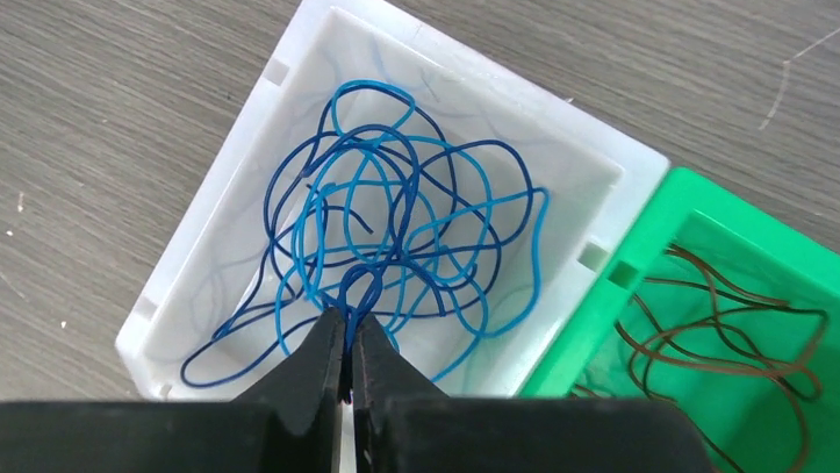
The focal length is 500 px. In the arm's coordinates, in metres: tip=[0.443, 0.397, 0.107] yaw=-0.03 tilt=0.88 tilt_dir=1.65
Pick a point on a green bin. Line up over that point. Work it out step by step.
Green bin: at (700, 217)
Going straight down, the gripper lands at: (375, 297)
Gap right in the picture ~ 0.102 m
Gap up in the picture ~ 0.030 m
Picture right, in the arm's axes = (cos(yaw), sin(yaw)) = (cos(-0.03), sin(-0.03)) = (1.000, -0.030)
Picture up, in the arm's axes = (-sin(yaw), cos(yaw)) = (0.030, 1.000)
Move = gap right * picture right + gap up * picture up = 0.102 * (1.000, -0.030) + 0.030 * (0.030, 1.000) = (0.103, 0.027) m
Goal = tip + move = (0.443, 0.397) + (0.103, 0.027) = (0.546, 0.424) m
Distance to move = sqrt(0.103**2 + 0.027**2) = 0.106 m
Lined up before the move (within 0.02 m)? 0.106 >= 0.02, so no
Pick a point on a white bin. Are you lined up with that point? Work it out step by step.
White bin: at (353, 37)
Going straight down, the gripper lands at: (375, 297)
Gap right in the picture ~ 0.001 m
Gap up in the picture ~ 0.088 m
Picture right, in the arm's axes = (cos(yaw), sin(yaw)) = (cos(-0.03), sin(-0.03)) = (1.000, -0.030)
Picture up, in the arm's axes = (-sin(yaw), cos(yaw)) = (0.030, 1.000)
Move = gap right * picture right + gap up * picture up = 0.001 * (1.000, -0.030) + 0.088 * (0.030, 1.000) = (0.004, 0.088) m
Goal = tip + move = (0.443, 0.397) + (0.004, 0.088) = (0.447, 0.485) m
Distance to move = sqrt(0.004**2 + 0.088**2) = 0.088 m
Lined up (within 0.02 m)? 0.088 >= 0.02, so no
